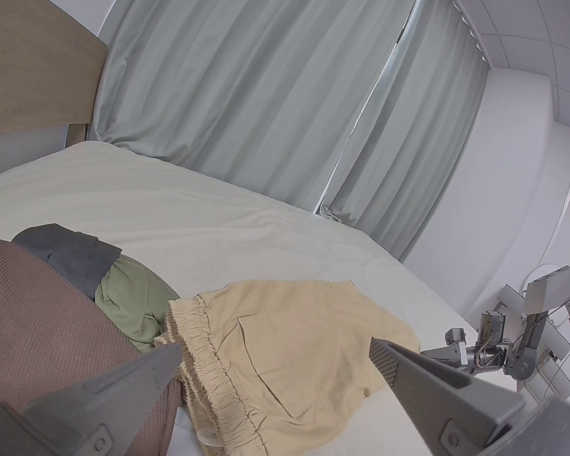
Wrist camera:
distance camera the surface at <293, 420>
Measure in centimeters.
13.1 centimeters

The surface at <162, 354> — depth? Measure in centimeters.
6.5 centimeters

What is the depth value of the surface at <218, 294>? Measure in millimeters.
188 millimeters

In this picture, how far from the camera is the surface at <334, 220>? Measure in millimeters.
1512 millimeters

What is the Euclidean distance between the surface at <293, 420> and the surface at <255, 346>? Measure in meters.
0.089 meters

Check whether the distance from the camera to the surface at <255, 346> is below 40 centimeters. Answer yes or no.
yes

